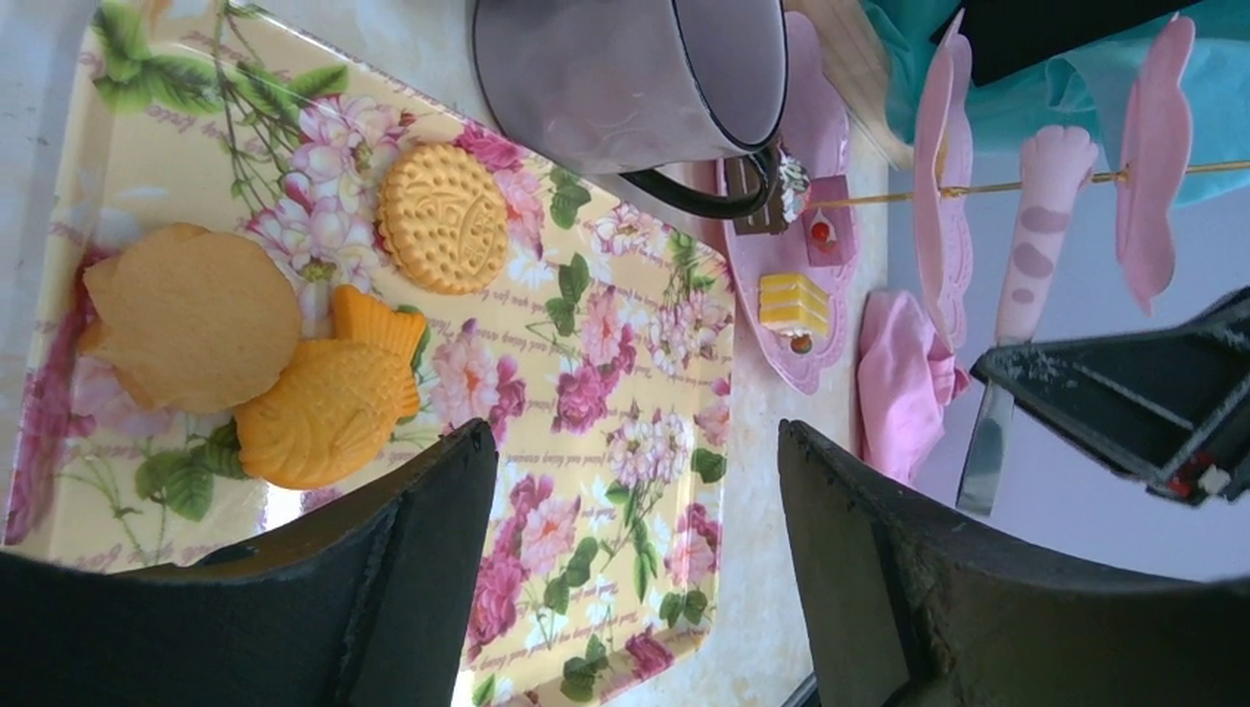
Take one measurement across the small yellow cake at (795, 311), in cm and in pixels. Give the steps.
True size ≈ 4.5 cm
Edge pixels: (795, 273), (795, 340)
Size in pixels = 340 − 273 = 67 px
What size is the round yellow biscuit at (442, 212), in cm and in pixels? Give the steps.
True size ≈ 4.8 cm
Edge pixels: (442, 143), (442, 293)
Size in pixels = 293 − 143 = 150 px
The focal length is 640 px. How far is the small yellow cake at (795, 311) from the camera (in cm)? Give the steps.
Depth = focal length × true size ÷ size in pixels = 640 × 4.5 ÷ 67 = 43.0 cm
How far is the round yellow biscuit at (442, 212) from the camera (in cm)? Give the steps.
Depth = focal length × true size ÷ size in pixels = 640 × 4.8 ÷ 150 = 20.5 cm
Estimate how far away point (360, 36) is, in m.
0.192
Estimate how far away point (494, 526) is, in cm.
23.3
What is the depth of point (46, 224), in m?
0.134
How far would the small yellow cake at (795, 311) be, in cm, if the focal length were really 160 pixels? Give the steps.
Depth = focal length × true size ÷ size in pixels = 160 × 4.5 ÷ 67 = 10.7 cm
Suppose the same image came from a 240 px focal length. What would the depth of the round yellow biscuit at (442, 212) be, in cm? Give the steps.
Depth = focal length × true size ÷ size in pixels = 240 × 4.8 ÷ 150 = 7.7 cm
